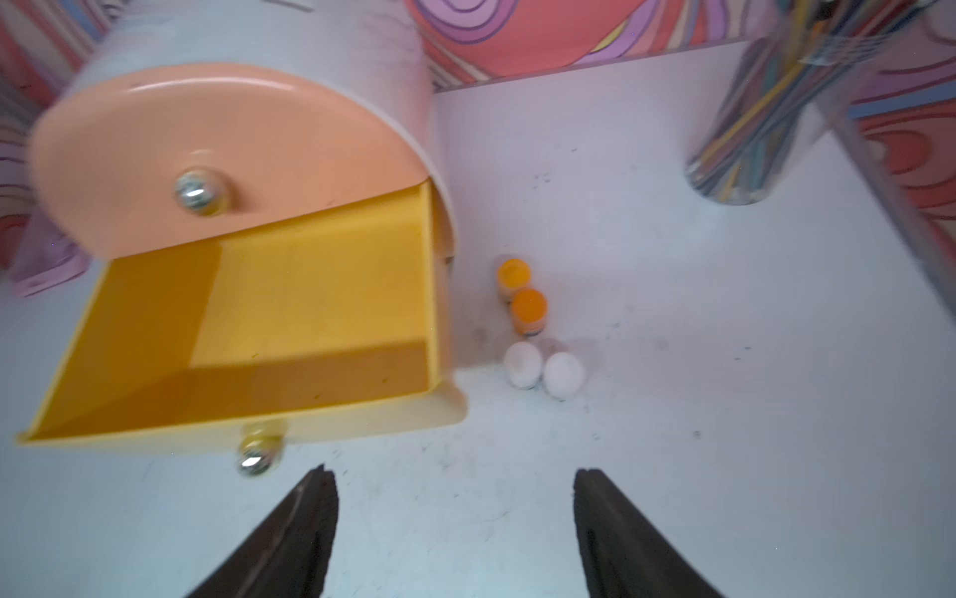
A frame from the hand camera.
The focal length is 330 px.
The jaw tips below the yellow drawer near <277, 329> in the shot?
yes
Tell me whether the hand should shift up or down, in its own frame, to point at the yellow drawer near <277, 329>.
down
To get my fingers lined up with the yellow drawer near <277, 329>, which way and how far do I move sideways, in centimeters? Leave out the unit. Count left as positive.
+14.6
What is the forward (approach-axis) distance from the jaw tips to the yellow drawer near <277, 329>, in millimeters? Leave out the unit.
160
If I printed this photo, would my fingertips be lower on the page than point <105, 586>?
no
